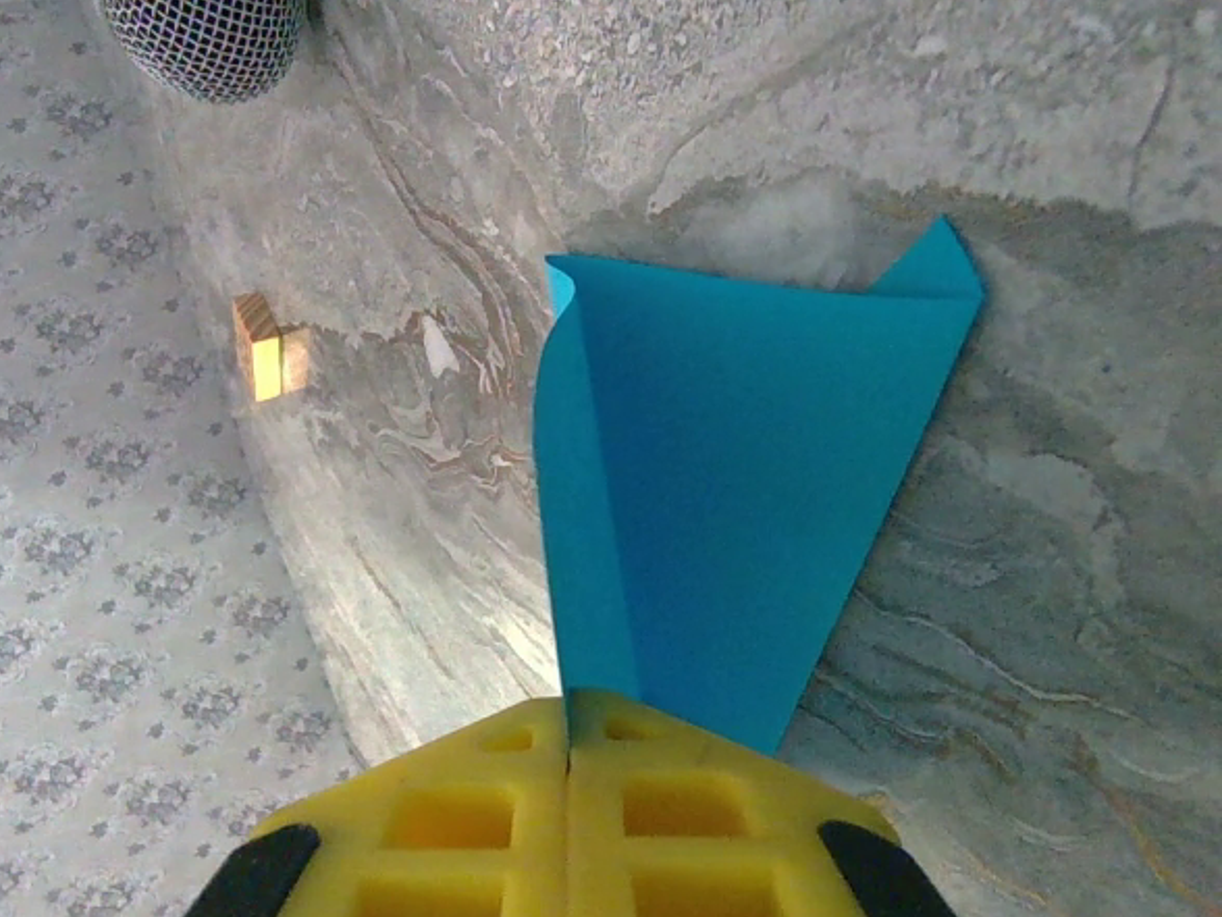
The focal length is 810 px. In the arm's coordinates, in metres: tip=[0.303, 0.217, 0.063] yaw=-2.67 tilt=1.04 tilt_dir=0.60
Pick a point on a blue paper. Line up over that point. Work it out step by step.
Blue paper: at (730, 427)
Going straight down, the gripper lands at: (831, 596)
Gap right in the picture ≈ -0.016 m
Gap up in the picture ≈ 0.021 m
Picture right, in the arm's axes = (cos(yaw), sin(yaw)) = (cos(-2.67), sin(-2.67)) = (-0.891, -0.454)
Picture up, in the arm's axes = (-sin(yaw), cos(yaw)) = (0.454, -0.891)
Move = gap right · picture right + gap up · picture up = -0.016 · (-0.891, -0.454) + 0.021 · (0.454, -0.891) = (0.024, -0.011) m
Goal = tip + move = (0.303, 0.217) + (0.024, -0.011) = (0.327, 0.206) m
Length of the move = √(0.024² + (-0.011)²) = 0.026 m
Lined up already (within 0.02 m)? 0.026 ≥ 0.02, so no
